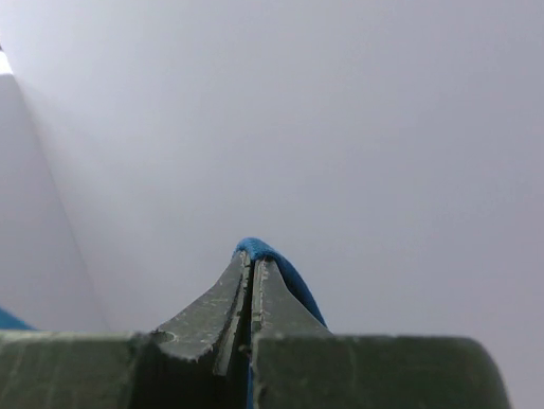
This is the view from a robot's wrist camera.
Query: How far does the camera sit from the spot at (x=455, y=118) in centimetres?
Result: about 51.9 cm
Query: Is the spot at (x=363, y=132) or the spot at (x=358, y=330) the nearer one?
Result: the spot at (x=363, y=132)
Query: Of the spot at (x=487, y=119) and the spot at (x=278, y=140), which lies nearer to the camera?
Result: the spot at (x=487, y=119)
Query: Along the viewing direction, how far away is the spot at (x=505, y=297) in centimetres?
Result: about 56.6 cm
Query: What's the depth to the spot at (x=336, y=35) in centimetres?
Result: about 55.1 cm
